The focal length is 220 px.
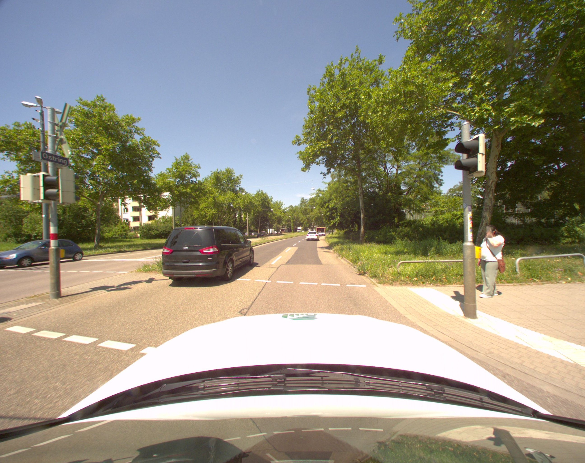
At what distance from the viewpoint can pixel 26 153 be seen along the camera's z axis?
466 centimetres

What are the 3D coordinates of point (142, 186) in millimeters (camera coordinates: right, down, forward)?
(-18617, -5218, 26352)

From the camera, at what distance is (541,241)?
1140 cm

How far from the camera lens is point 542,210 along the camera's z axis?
12.7m

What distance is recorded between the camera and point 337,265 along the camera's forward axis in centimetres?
925

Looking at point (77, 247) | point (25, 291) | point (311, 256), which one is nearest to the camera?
point (25, 291)

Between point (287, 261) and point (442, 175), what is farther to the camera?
point (442, 175)

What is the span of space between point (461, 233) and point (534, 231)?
3.13m

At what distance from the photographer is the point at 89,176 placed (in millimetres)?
22170

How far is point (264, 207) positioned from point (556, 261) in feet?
209

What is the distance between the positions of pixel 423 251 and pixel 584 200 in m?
9.25

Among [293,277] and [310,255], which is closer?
[293,277]

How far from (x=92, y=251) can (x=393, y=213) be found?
2809 centimetres

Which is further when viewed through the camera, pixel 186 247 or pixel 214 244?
pixel 214 244

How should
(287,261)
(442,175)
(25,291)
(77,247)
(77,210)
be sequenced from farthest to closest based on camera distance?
(77,210) → (442,175) → (77,247) → (287,261) → (25,291)

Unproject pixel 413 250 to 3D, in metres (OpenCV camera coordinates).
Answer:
(5.19, 0.89, 9.70)

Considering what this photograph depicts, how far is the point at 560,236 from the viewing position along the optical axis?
10951mm

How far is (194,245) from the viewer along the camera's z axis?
17.2 ft

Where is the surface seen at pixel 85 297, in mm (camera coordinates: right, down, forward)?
(-4712, 1480, 4888)

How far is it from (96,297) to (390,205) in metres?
20.2

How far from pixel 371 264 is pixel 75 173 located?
2885cm

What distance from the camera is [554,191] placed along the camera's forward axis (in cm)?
1265

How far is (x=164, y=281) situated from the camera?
6104 millimetres
